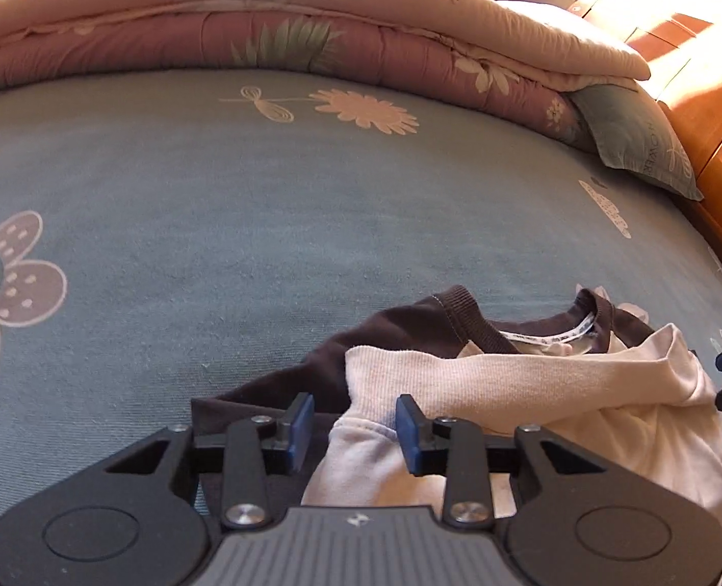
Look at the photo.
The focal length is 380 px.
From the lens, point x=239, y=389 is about 0.17 m away.
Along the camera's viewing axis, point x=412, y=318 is 0.23 m out.
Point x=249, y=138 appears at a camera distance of 0.35 m.
